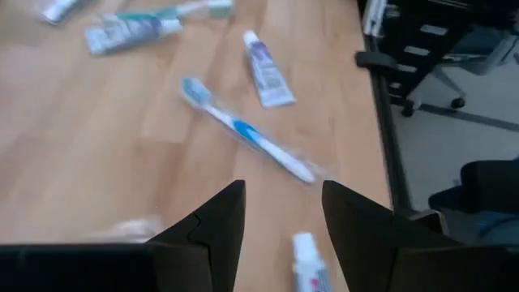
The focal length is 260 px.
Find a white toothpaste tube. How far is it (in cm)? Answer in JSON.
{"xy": [308, 264], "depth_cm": 18.6}
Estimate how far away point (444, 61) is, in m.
1.341
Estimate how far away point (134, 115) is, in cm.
25.0
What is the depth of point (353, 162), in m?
0.260
